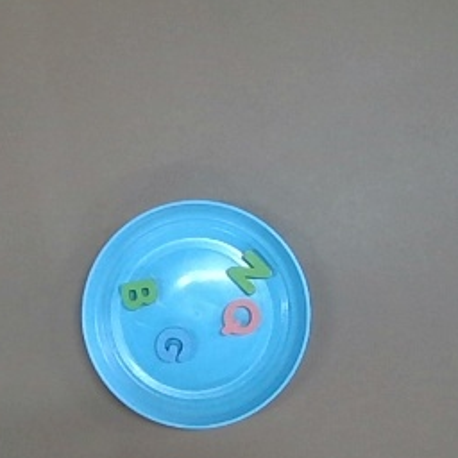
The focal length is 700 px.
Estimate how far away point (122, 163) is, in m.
0.622
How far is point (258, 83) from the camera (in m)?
0.620
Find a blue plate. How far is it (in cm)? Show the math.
Pixel: (133, 376)
Opposite edges: (81, 314), (312, 314)
Apparent size = 312 - 81 = 231 px
Physical size ≈ 20.0 cm
Distance from the camera = focal length × physical size / apparent size = 700 × 20.0 / 231 = 60.6 cm
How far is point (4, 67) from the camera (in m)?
0.620
